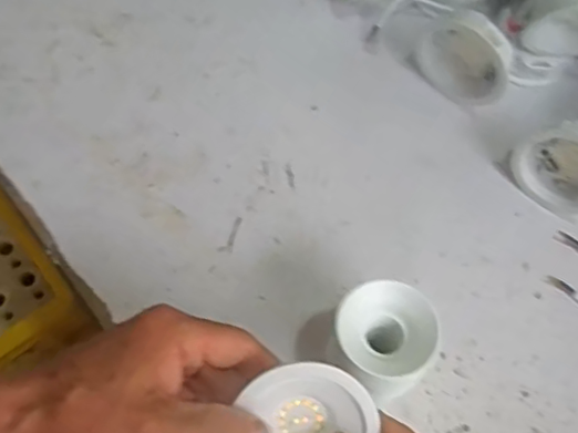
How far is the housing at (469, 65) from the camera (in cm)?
46.5
